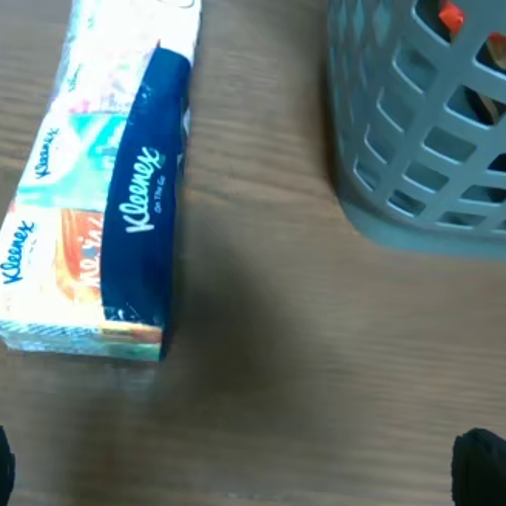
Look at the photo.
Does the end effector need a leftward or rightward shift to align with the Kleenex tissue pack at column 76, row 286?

Left.

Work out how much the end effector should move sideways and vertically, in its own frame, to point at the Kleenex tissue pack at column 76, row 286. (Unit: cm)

Left: 6.2 cm and down: 2.0 cm.

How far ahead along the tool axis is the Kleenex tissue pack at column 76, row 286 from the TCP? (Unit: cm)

10.9 cm.

